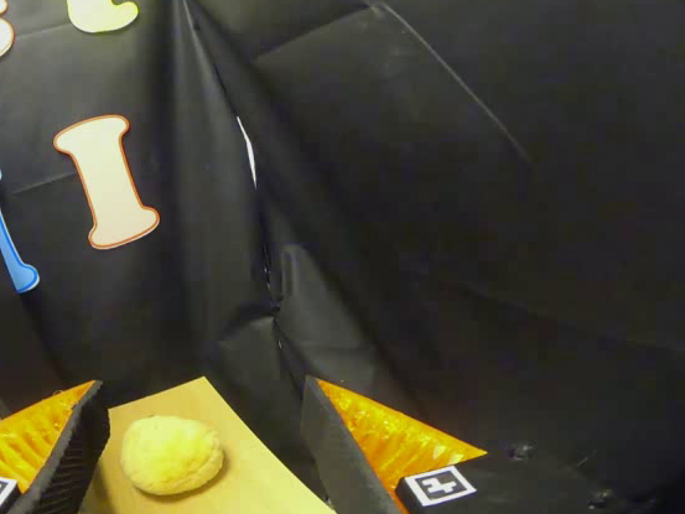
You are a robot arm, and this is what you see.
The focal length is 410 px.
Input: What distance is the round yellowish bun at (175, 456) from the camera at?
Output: 0.480 meters or so.
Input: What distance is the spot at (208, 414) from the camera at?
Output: 0.708 meters or so.
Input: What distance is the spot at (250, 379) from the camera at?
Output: 0.970 meters or so.
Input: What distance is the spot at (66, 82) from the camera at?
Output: 0.571 meters or so.
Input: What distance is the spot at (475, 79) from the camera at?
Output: 0.339 meters or so.
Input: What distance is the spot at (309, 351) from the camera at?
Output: 0.949 meters or so.
